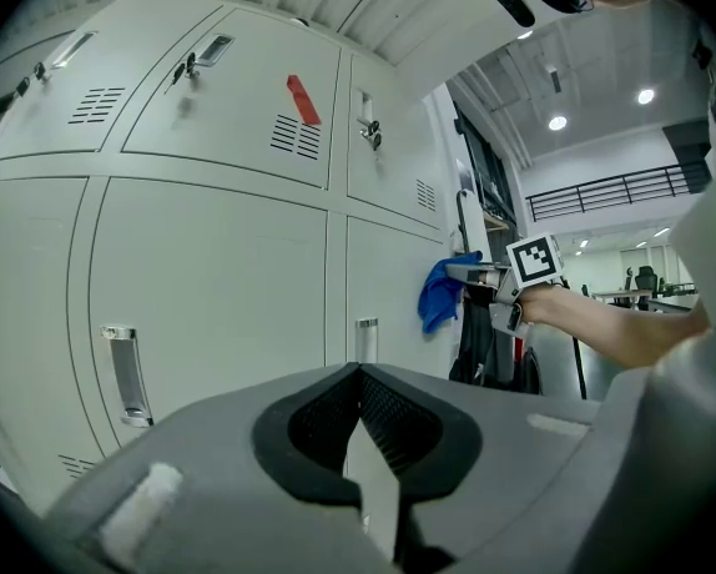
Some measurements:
If I'm looking through this camera, how far away is point (316, 169)?
Answer: 22.1 cm.
Estimate how far from the lens point (487, 170) is.
Answer: 316.5 cm.
is the camera less than 69 cm away from point (409, 206)
Answer: Yes.
